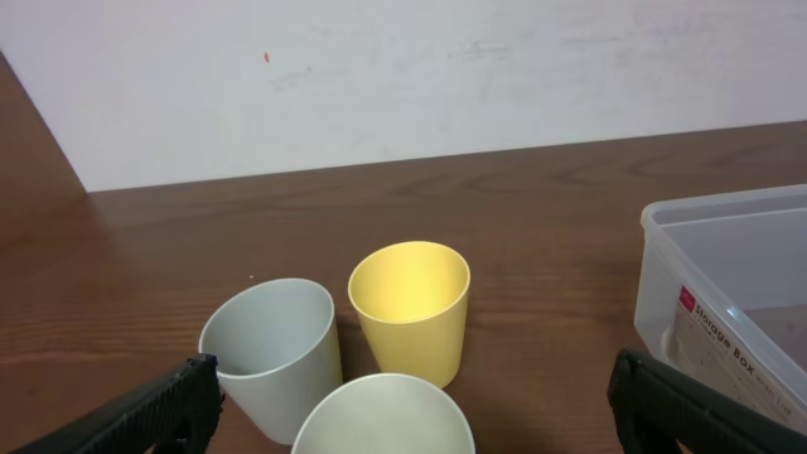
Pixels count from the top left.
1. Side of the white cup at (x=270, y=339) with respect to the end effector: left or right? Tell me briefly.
Left, I think.
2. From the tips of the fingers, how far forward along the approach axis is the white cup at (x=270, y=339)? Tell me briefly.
147 millimetres along the approach axis.
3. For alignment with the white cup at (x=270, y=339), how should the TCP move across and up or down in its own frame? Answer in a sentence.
Go 93 millimetres to the left and 121 millimetres down.
